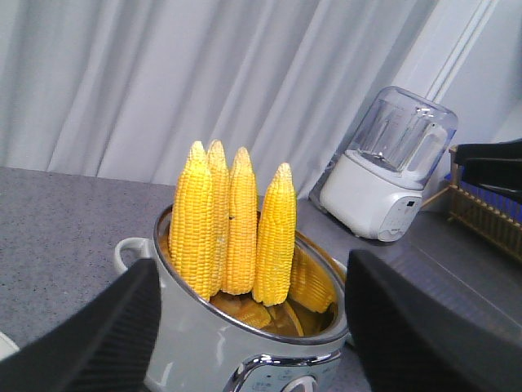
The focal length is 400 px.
For the white blender to be centred across the width of the image, it must move to the left.
Left/right direction to push the white blender to the pot located at 207,350: left.
the white blender is the destination; in depth from the camera, the pot located at 207,350 goes farther
Vertical direction of the pot located at 207,350 from the white blender in the frame: down
